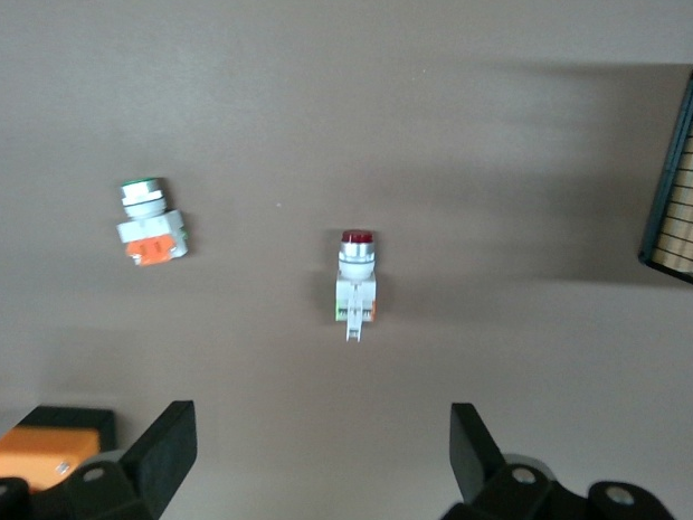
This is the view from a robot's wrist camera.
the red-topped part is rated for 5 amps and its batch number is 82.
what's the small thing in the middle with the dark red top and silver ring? it looks like a push button switch with a white body.
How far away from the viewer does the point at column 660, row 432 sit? 417 mm, roughly.
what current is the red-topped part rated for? 5 amps
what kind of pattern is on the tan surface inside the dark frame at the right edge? thin dark lines
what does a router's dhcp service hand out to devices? ip addresses
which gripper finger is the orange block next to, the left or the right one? the left one
